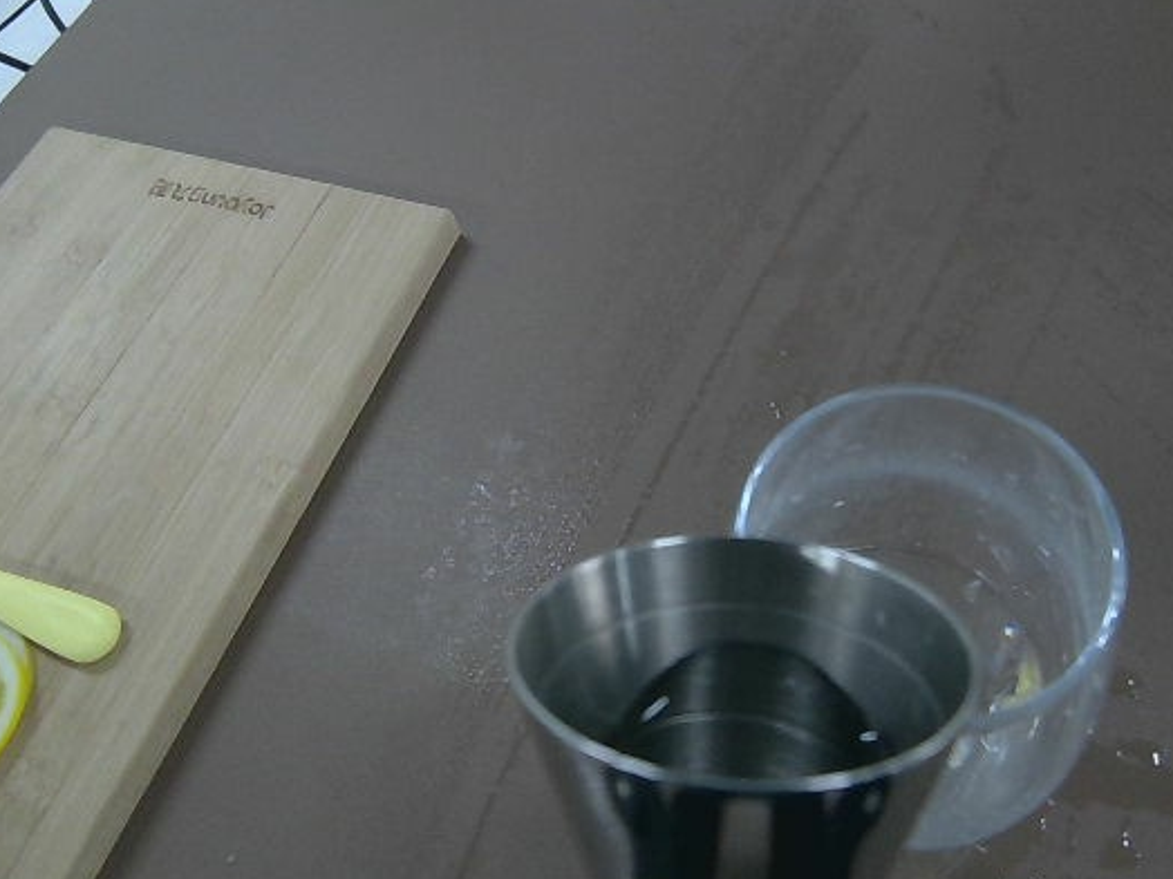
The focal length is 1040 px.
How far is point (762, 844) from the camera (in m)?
0.14
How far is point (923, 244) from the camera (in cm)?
44.2
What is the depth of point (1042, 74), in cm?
48.3
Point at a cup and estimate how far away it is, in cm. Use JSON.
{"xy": [746, 705], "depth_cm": 18.3}
